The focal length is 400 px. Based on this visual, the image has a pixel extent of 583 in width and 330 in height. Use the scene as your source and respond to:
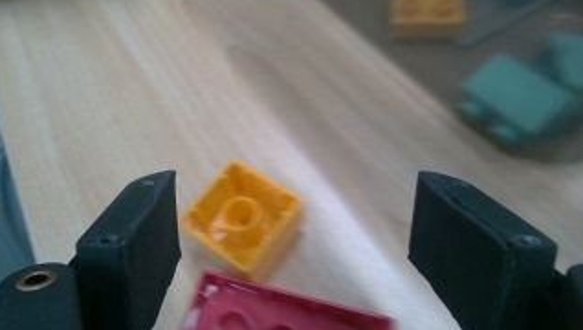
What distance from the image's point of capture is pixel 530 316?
7.1 centimetres

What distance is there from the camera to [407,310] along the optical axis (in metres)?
0.14

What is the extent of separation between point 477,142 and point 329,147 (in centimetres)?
6.0

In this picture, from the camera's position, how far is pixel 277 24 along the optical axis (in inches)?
8.79

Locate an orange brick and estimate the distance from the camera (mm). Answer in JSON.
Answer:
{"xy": [242, 220], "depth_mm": 140}

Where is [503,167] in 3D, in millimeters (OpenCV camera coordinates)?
(83, 1, 162)

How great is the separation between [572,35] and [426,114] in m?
0.06

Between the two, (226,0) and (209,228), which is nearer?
(209,228)

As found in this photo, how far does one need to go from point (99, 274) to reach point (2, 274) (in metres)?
0.24

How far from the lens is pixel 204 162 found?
176 millimetres

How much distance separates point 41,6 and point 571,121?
0.31 m

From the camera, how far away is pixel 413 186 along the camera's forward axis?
0.527ft

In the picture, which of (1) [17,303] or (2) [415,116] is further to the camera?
(2) [415,116]

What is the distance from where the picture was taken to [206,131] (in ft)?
0.61

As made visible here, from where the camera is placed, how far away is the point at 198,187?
168mm

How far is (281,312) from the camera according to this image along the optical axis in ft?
0.42

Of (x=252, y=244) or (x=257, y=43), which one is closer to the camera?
(x=252, y=244)

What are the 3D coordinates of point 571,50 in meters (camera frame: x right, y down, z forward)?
(0.111, -0.045, 0.167)
